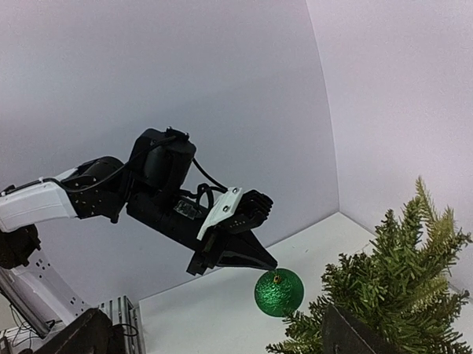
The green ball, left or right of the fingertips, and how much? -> right: 0.087 meters
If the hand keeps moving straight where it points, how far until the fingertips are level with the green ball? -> 0.180 meters
